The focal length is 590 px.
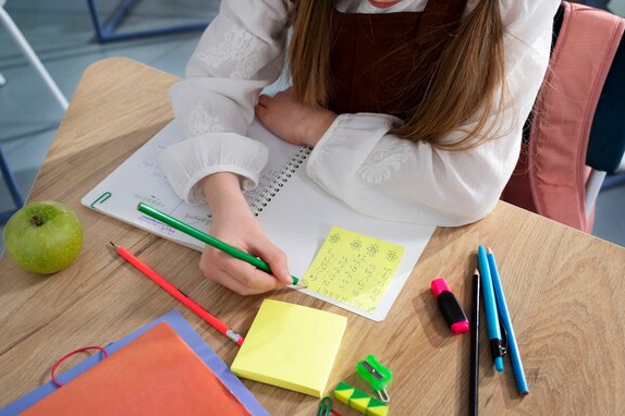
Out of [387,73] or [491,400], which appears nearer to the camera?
[491,400]

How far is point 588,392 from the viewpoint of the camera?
63 cm

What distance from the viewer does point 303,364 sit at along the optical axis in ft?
2.13

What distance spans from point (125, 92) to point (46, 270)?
0.41m

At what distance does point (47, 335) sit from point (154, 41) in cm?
203

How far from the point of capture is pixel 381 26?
0.88 m

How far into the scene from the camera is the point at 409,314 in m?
0.70

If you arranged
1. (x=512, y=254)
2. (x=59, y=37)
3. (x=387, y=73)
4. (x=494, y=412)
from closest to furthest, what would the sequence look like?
(x=494, y=412) < (x=512, y=254) < (x=387, y=73) < (x=59, y=37)

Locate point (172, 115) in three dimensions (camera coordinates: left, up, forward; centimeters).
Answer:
(23, 15, 99)

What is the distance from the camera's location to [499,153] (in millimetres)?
827

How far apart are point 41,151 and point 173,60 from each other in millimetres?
657

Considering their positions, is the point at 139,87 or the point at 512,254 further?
the point at 139,87

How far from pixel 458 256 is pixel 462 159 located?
0.14 m

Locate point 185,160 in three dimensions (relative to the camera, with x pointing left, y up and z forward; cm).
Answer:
(18, 7, 85)

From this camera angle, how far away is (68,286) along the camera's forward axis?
0.74 m

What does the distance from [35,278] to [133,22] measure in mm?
2099

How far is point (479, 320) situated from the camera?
0.69 m

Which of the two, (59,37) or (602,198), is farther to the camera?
(59,37)

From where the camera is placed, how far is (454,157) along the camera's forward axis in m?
0.83

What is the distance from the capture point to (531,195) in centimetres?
105

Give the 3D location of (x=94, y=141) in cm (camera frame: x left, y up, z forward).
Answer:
(35, 11, 95)

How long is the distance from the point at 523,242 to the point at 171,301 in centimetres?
46

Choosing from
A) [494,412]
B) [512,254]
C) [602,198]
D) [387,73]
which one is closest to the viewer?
[494,412]
